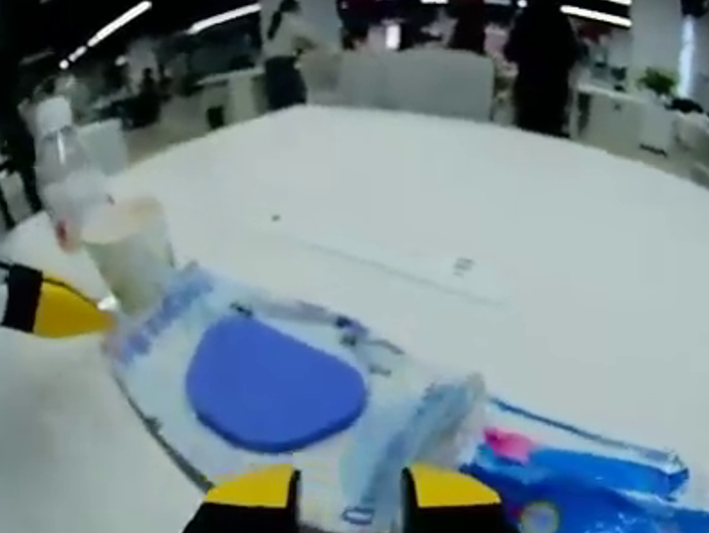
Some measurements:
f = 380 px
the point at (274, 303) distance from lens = 25cm.
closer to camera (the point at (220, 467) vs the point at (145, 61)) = The point at (220, 467).
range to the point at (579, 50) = 182cm.
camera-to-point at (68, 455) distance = 16cm.
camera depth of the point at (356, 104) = 103cm.
